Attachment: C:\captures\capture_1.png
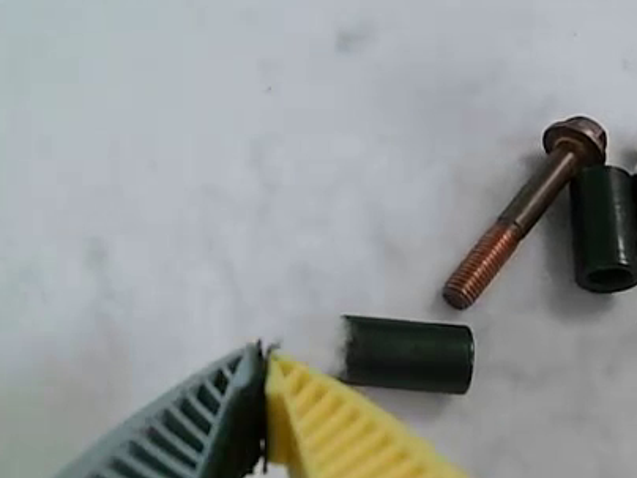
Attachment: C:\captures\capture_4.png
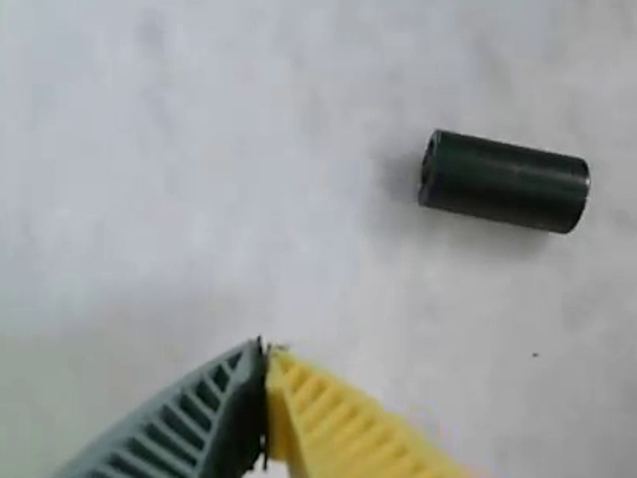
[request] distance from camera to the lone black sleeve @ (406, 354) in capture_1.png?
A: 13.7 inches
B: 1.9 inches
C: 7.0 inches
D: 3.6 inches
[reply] C: 7.0 inches
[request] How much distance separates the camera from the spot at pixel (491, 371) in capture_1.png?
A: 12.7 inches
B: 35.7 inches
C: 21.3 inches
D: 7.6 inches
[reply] D: 7.6 inches
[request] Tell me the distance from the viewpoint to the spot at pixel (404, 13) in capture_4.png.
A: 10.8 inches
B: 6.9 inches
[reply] B: 6.9 inches
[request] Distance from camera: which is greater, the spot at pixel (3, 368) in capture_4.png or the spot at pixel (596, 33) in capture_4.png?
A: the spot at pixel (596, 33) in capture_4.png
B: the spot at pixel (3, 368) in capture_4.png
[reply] A: the spot at pixel (596, 33) in capture_4.png
